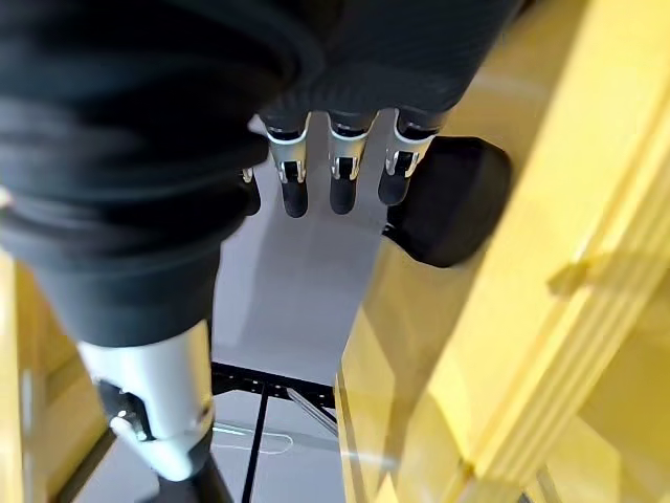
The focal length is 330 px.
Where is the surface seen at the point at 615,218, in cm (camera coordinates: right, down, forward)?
(12.5, -2.1, 13.9)

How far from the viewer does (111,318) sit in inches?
2.56

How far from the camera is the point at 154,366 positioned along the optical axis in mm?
75

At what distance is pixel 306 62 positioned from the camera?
0.058 meters

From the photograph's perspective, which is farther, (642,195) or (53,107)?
(642,195)

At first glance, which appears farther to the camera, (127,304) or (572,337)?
(572,337)

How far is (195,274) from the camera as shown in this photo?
0.218ft

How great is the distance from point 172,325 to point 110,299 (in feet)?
0.044

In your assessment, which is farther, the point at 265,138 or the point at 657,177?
the point at 657,177

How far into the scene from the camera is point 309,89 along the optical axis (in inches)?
2.93

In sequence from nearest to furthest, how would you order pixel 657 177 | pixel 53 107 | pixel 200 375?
1. pixel 53 107
2. pixel 200 375
3. pixel 657 177

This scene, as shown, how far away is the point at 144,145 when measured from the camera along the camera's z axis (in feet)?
0.161

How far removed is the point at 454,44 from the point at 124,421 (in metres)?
0.112

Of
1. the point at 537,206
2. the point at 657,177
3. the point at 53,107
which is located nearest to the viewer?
the point at 53,107

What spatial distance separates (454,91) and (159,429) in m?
0.112

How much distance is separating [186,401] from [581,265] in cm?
17.2

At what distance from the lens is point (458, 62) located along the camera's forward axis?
0.232 ft

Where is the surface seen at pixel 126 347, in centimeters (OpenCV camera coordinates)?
(-4.1, 1.7, 7.0)

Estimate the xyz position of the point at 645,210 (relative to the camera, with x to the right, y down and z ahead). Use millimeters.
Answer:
(130, -23, 131)

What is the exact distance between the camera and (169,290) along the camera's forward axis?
0.065 meters

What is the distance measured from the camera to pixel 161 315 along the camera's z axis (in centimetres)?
6.8

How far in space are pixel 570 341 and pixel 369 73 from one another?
0.508ft
